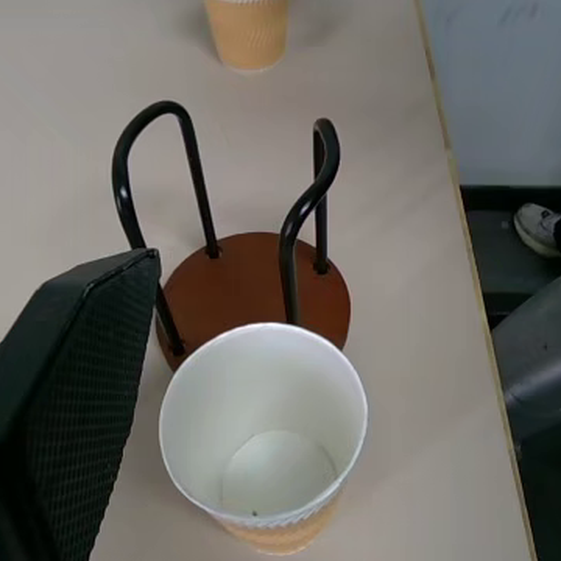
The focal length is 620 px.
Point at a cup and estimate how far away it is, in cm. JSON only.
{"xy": [264, 407], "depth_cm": 26.3}
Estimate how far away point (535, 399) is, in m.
0.493
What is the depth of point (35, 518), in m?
0.063
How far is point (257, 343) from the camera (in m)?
0.235
